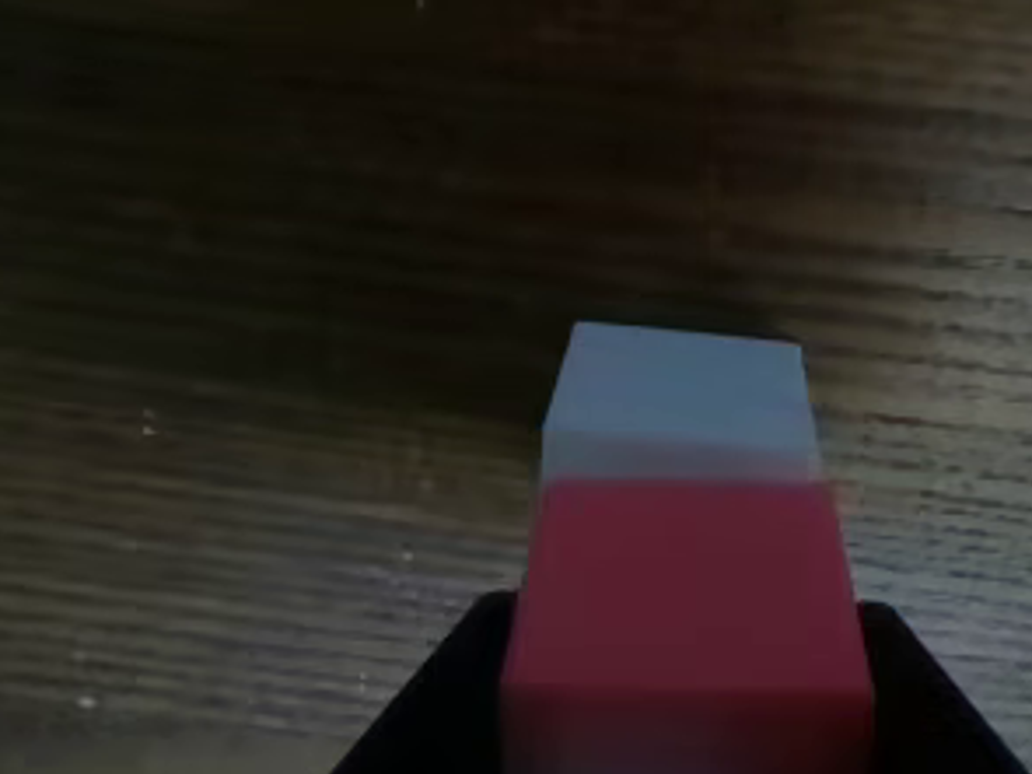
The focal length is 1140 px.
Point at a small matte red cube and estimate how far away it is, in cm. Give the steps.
Location: (683, 674)
Endpoints: (505, 679), (865, 679)
Size in the image = 865 - 505 = 360 px
Actual size: about 2.5 cm
Distance from the camera = focal length * actual size / size in the image = 1140 * 2.5 / 360 = 7.9 cm
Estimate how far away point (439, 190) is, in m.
0.12
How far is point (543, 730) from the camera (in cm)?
7.9
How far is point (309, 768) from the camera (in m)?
0.07
